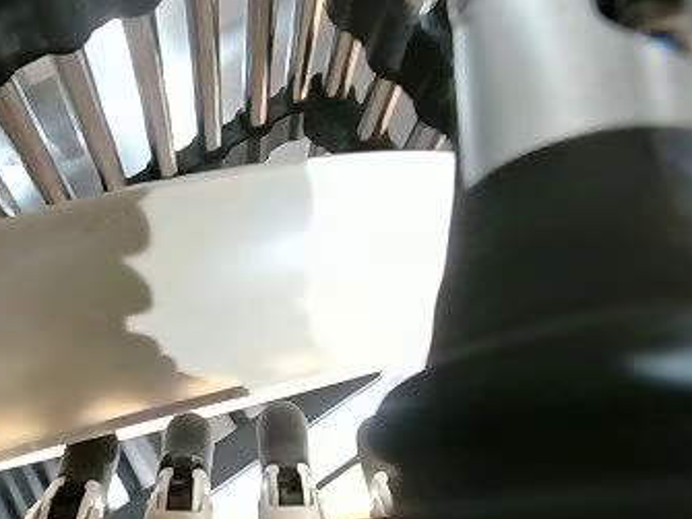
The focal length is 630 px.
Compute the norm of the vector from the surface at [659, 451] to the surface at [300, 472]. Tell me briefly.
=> Approximately 3.2 inches.
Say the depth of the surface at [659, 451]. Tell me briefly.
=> Approximately 2.0 inches.
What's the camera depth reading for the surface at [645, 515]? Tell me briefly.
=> Roughly 1.9 inches.
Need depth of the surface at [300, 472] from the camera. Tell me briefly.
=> Close to 4.7 inches.
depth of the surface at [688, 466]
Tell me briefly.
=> It's roughly 2.0 inches from the lens.
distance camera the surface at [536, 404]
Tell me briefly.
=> Somewhere near 2.0 inches.
